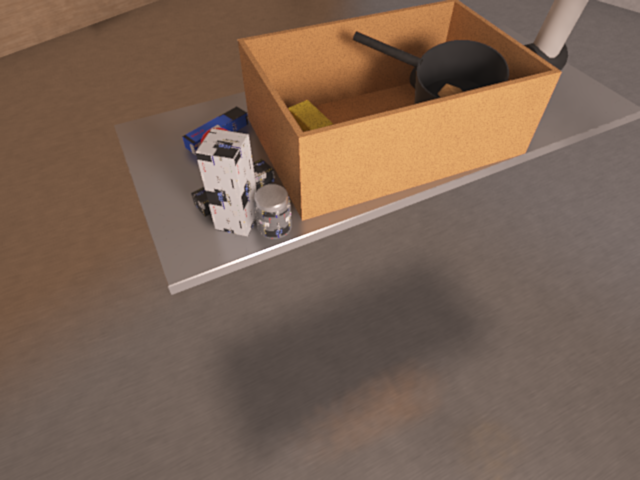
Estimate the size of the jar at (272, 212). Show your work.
True span ≈ 10.9 cm
Opposite edges: (270, 185), (275, 238)
Span in the image = √((275 - 270)² + (238 - 185)²) = 53 px
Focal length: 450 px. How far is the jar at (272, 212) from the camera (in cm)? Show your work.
Depth = focal length · true span / span in the image = 450 · 10.9 / 53 = 92.5 cm
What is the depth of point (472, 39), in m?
1.16
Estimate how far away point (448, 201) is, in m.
1.96
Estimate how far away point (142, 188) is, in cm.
103.7
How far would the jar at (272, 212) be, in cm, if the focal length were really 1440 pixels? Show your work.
Depth = focal length · true span / span in the image = 1440 · 10.9 / 53 = 296.2 cm
